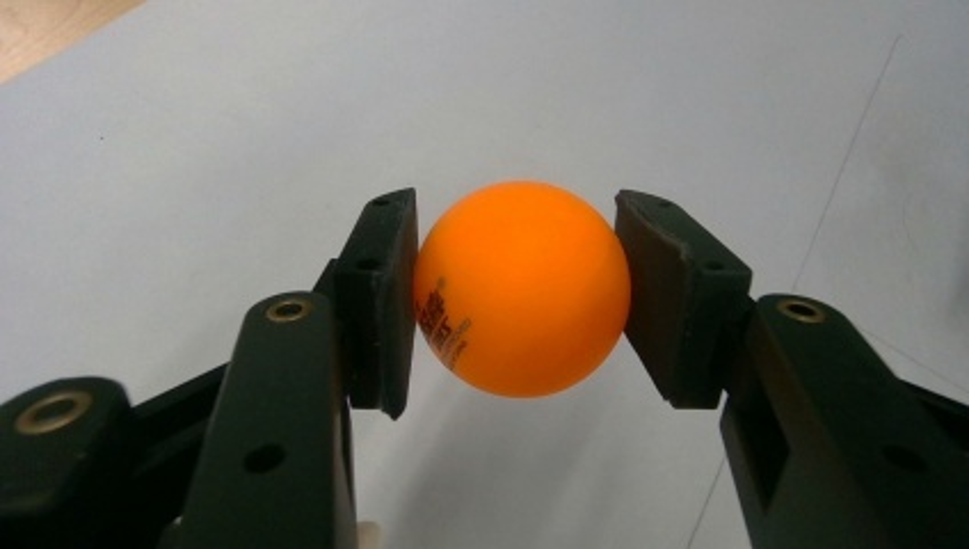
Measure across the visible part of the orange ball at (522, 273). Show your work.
Real size ≈ 3.8 cm
Edges: (522, 181), (522, 396)
Size in pixels = 396 - 181 = 215 px
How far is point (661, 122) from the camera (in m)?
0.222
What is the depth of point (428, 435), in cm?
15.1
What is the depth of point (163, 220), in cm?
17.3
